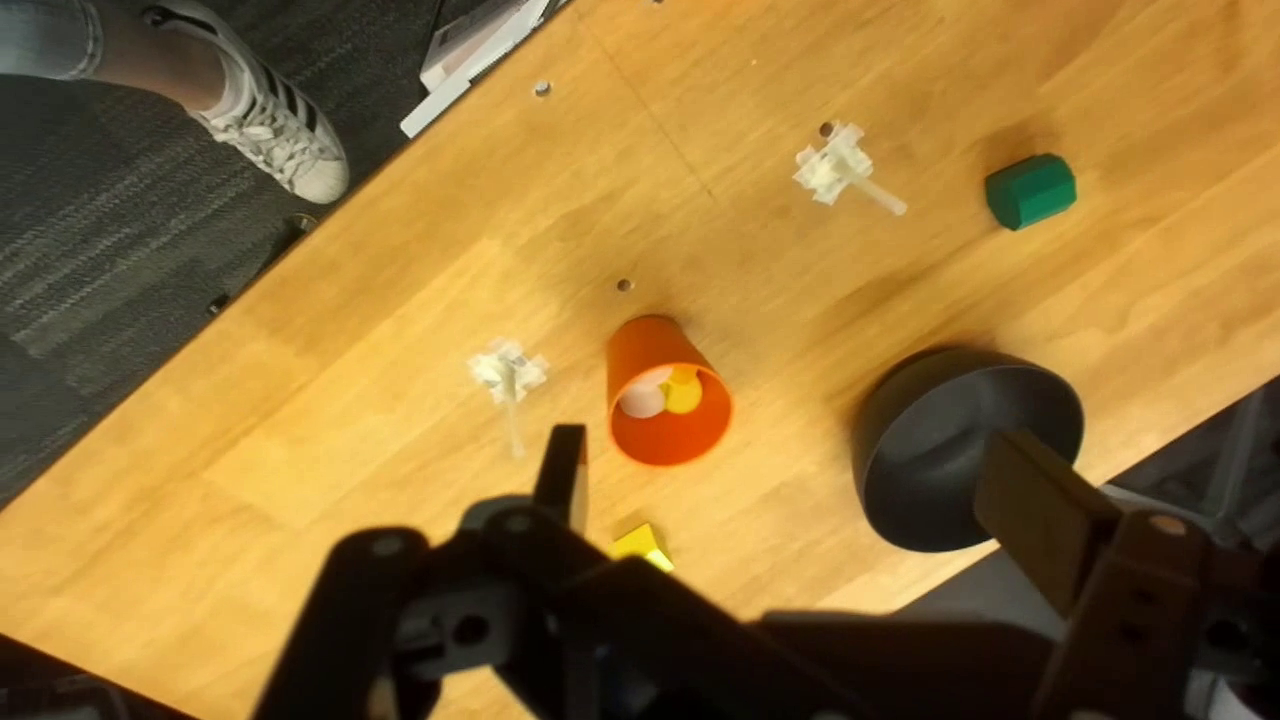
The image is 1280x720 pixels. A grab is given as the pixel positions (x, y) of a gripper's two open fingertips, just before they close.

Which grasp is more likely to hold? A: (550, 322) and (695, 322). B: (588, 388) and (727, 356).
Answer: B

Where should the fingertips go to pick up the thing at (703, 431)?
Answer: [[588, 381], [714, 339]]

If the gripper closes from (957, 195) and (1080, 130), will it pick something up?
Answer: Yes

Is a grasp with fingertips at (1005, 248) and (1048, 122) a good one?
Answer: Yes

